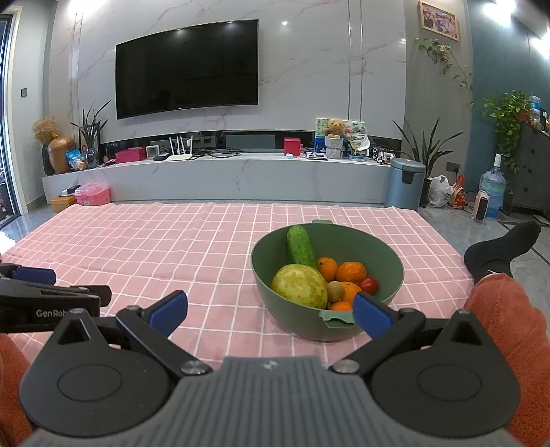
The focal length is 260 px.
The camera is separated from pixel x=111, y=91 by 167.2 cm.
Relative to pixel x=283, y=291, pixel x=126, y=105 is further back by 142.3 cm.
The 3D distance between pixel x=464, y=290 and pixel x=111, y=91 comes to 256.3 cm.
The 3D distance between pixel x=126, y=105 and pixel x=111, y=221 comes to 167.0 cm.
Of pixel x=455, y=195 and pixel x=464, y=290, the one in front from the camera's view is pixel x=464, y=290.
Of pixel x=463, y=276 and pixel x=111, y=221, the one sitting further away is pixel x=111, y=221.
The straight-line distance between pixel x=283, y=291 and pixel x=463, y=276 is 37.6 cm.
